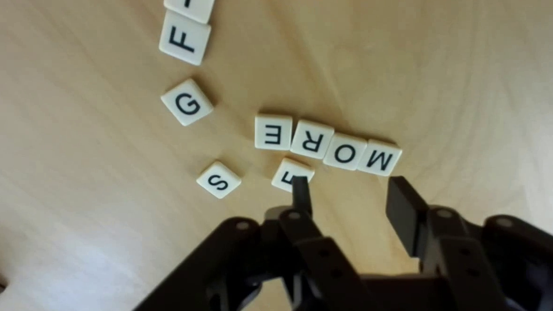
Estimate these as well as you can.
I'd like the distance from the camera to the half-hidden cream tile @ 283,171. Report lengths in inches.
About 7.4 inches
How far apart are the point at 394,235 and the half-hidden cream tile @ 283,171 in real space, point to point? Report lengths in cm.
About 8.8 centimetres
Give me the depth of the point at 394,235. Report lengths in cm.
About 21.7 centimetres
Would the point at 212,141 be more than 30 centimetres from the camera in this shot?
Nope
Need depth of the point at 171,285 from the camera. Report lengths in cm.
About 9.2 centimetres
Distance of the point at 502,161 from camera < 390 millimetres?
Yep
